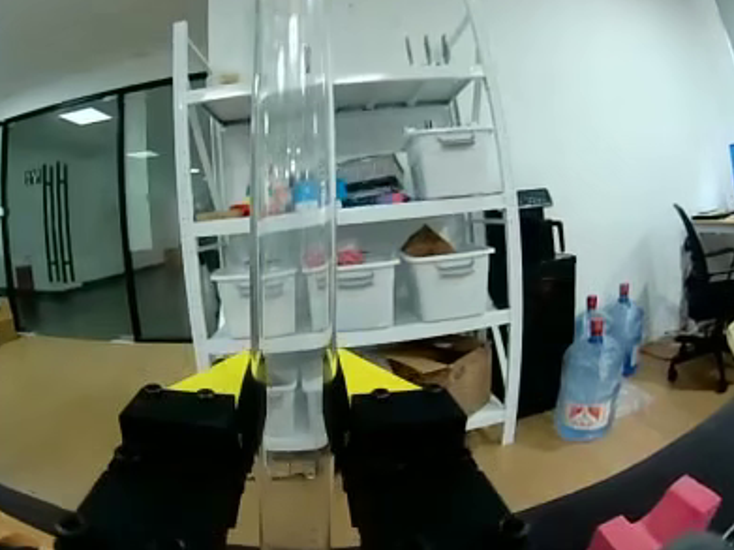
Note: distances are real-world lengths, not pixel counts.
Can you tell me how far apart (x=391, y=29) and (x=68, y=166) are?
3089mm

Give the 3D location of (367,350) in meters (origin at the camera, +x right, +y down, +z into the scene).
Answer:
(0.005, 0.302, 1.577)

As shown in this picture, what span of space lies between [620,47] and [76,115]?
436.0cm

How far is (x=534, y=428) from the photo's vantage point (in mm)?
1531

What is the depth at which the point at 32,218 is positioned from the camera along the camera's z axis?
280.1 centimetres

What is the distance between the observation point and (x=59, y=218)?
9.304ft

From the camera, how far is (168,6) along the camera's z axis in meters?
2.118

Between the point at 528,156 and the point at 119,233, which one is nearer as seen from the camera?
the point at 528,156

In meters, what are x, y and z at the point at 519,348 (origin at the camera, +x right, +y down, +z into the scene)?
(0.578, 0.290, 1.417)

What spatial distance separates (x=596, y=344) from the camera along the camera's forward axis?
135.1 cm

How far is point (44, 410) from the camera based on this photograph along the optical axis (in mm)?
1632

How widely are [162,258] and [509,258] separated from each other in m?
2.748

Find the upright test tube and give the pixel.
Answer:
[291, 244]

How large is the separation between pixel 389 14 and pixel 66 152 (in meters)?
3.115

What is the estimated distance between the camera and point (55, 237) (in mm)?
2858

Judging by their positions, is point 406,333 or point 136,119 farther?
point 136,119

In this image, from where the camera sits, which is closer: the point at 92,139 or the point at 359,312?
the point at 359,312

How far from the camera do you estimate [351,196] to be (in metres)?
1.440
